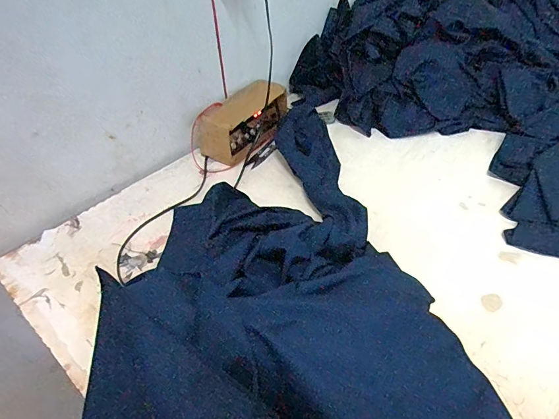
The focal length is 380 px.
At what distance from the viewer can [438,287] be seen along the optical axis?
0.463m

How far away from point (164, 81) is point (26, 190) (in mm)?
262

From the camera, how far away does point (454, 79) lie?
27.32 inches

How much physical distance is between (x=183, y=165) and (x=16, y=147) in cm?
24.1

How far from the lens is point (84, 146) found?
56.1 cm

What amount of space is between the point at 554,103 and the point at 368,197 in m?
0.400

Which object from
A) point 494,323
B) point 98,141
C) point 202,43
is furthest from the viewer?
point 202,43

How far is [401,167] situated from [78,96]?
1.682 ft

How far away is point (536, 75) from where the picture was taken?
2.253 ft

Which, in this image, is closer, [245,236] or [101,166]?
[245,236]

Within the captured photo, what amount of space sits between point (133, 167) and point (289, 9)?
433mm

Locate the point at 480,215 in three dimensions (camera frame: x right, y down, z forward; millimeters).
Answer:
(297, 9, 556)

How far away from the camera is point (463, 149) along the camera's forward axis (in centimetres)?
67.3

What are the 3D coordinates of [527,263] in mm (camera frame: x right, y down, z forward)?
(319, 69, 485)

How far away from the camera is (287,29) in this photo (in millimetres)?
758

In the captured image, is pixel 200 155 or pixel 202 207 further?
pixel 200 155

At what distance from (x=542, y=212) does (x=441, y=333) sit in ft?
0.938

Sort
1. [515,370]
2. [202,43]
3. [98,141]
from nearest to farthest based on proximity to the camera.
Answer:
[515,370]
[98,141]
[202,43]

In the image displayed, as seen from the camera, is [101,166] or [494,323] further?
[101,166]

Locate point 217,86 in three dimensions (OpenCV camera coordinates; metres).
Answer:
(-0.111, -0.220, 0.676)

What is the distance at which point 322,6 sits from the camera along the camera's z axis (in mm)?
807

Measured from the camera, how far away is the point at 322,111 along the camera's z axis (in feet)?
2.476

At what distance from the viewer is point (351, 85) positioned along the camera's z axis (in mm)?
750
